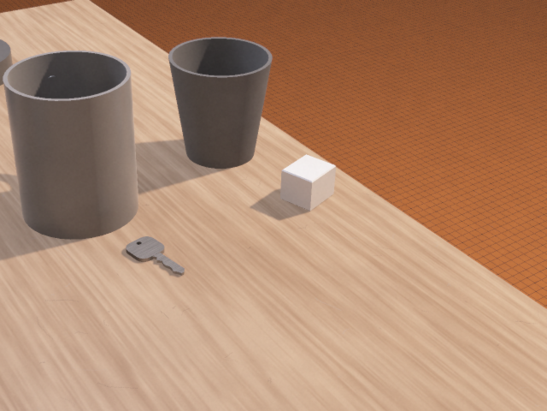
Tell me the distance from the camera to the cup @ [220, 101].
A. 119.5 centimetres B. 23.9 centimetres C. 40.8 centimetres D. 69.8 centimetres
D.
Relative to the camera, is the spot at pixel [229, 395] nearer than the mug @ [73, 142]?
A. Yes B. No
A.
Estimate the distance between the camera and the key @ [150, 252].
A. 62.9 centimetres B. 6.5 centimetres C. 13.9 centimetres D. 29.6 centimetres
A.
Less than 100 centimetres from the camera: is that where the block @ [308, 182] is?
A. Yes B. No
A.
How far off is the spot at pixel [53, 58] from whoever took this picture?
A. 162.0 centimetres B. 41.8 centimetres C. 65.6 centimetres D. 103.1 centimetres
C.
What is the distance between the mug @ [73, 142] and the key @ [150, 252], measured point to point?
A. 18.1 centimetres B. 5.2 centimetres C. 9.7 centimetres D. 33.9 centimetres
C.
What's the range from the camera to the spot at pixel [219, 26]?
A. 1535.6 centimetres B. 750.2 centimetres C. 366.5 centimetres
C.
